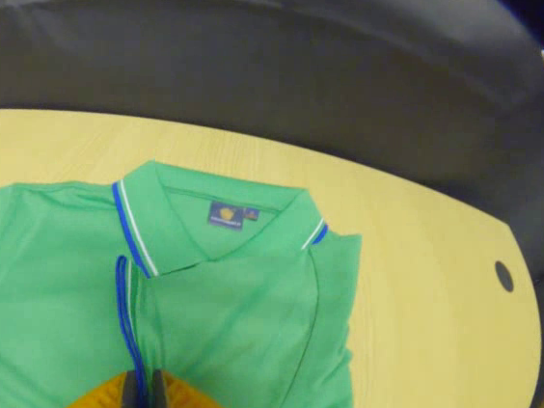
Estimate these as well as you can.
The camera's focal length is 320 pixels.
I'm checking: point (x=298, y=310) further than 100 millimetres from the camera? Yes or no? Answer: yes
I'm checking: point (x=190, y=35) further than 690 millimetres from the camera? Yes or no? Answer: no
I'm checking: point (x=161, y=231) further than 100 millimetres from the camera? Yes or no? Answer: yes
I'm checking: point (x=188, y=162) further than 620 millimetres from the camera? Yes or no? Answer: no
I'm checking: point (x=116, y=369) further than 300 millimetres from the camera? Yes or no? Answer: no
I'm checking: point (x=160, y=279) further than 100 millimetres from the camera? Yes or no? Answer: yes
